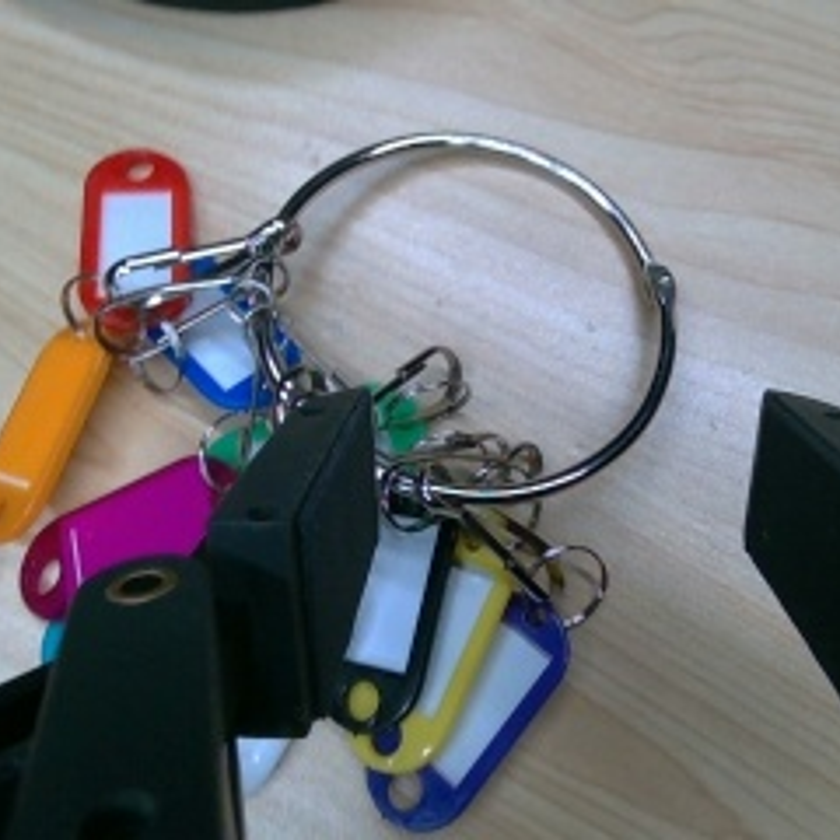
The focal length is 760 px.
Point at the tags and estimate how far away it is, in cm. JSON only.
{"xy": [113, 526], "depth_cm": 14.4}
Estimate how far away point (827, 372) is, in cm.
16.5
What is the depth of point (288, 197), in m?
0.172
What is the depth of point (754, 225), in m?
0.173
